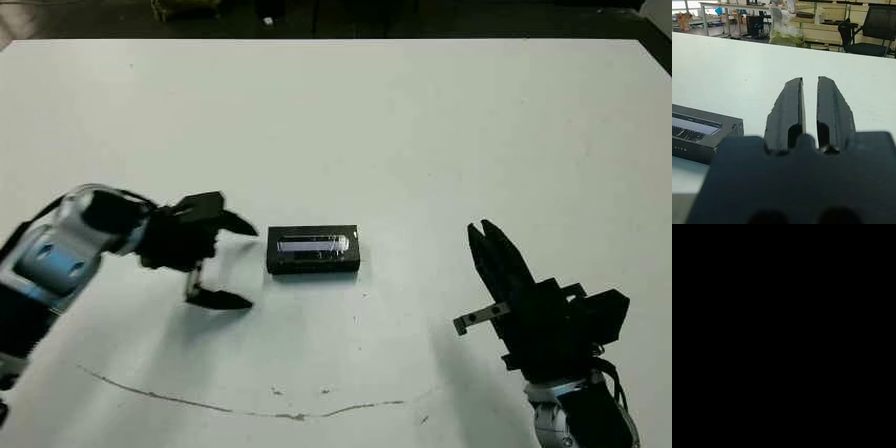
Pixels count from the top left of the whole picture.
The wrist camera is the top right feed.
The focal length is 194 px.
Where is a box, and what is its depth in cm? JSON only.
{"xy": [686, 131], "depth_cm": 21.5}
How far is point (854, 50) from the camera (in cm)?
230.8
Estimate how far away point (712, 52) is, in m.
0.634
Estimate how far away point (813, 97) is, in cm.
37.3
